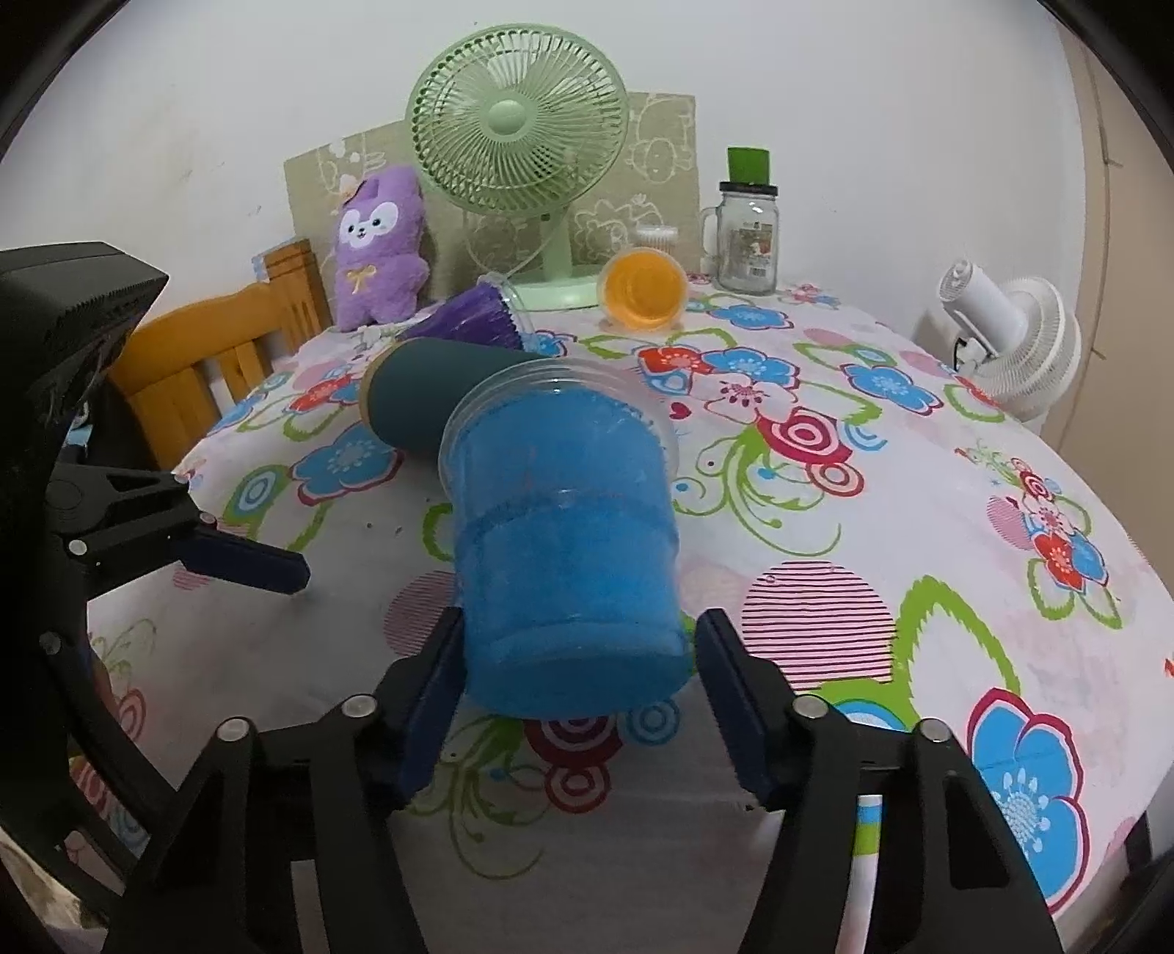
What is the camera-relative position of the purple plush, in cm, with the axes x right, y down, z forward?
(-25.1, -28.0, 47.0)
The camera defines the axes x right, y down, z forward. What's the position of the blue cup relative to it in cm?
(-0.7, -1.1, 10.8)
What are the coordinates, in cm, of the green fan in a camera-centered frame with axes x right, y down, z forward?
(-6.9, -33.0, 30.7)
